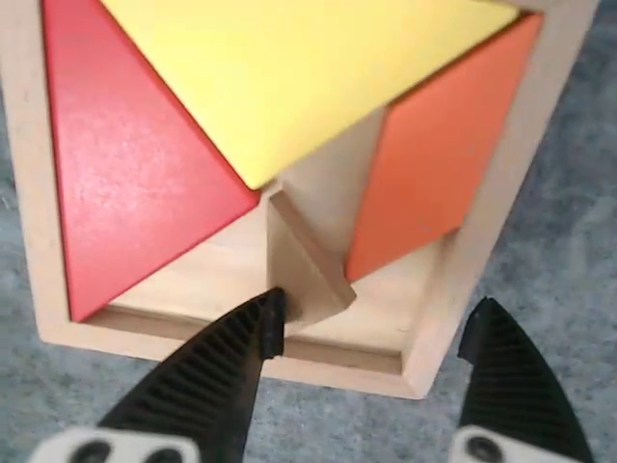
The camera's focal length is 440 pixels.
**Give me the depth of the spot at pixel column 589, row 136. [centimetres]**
roughly 11 centimetres

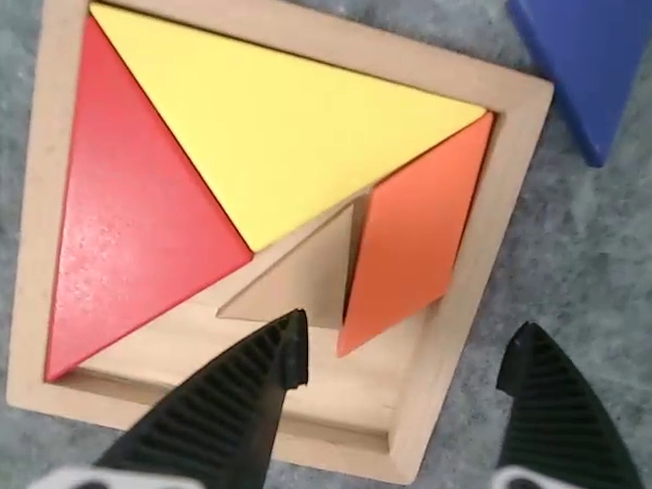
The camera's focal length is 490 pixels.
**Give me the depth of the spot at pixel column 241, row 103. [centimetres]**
roughly 12 centimetres

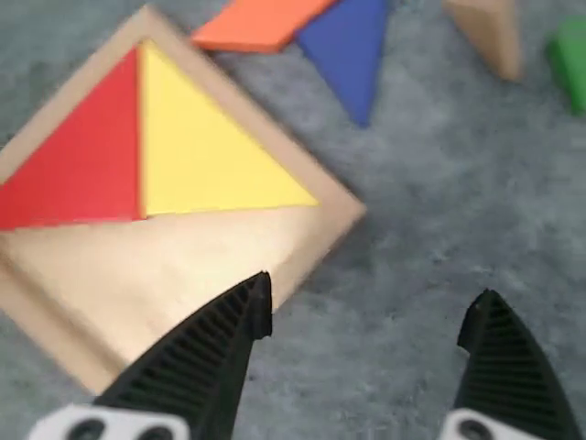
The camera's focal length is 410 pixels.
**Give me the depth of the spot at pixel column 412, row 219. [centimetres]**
roughly 17 centimetres

